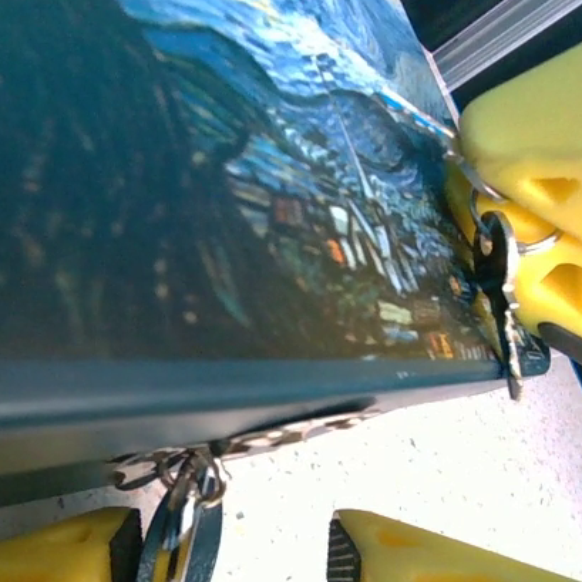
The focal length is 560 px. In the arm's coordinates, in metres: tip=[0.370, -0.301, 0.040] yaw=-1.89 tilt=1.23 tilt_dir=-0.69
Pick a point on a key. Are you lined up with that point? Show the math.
Key: at (495, 249)
Where the gripper would land if lowered vertically: (126, 562)
Error right in the picture ≈ 0.006 m
Error up in the picture ≈ 0.036 m
Picture right, in the arm's axes = (cos(yaw), sin(yaw)) = (cos(-1.89), sin(-1.89)) = (-0.314, -0.949)
Picture up, in the arm's axes = (-sin(yaw), cos(yaw)) = (0.949, -0.314)
Move = error right × picture right + error up × picture up = 0.006 × (-0.314, -0.949) + 0.036 × (0.949, -0.314) = (0.032, -0.017) m
Goal = tip + move = (0.370, -0.301) + (0.032, -0.017) = (0.402, -0.318) m
Distance to move = √(0.032² + (-0.017)²) = 0.036 m
Lined up (within 0.02 m)? 0.036 ≥ 0.02, so no
